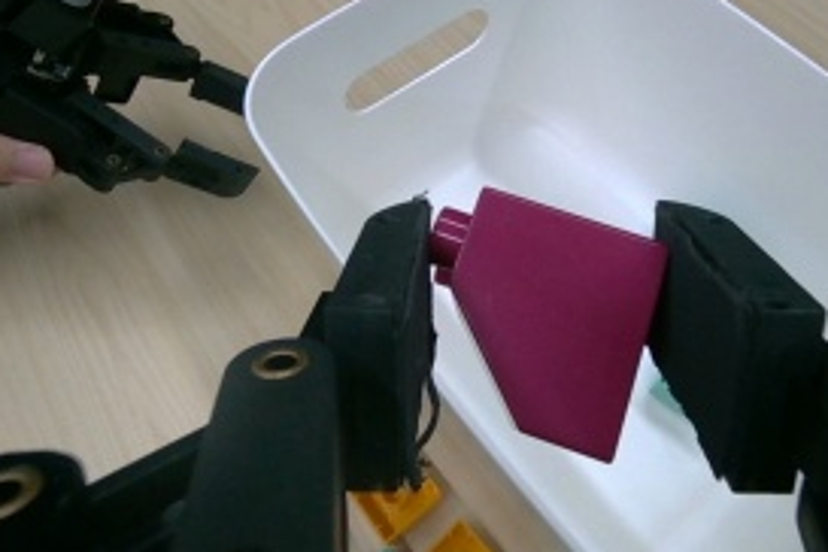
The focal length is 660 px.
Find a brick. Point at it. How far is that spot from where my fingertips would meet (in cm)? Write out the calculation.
Where the fingertips would meet: at (536, 247), depth ≈ 11.2 cm
Brick: at (556, 313), depth ≈ 9.1 cm
Ahead = object depth − fingertip depth = 9.1 − 11.2 = -2.1 cm
Right of the fingertips ≈ 0.1 cm
Down from the fingertips ≈ 0.8 cm
Total distance = √(ahead² + right² + down²) = √((-2.1)² + 0.1² + 0.8²) = 2.2 cm
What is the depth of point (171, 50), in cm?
34.2
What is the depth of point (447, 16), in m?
0.30
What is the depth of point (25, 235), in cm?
38.1
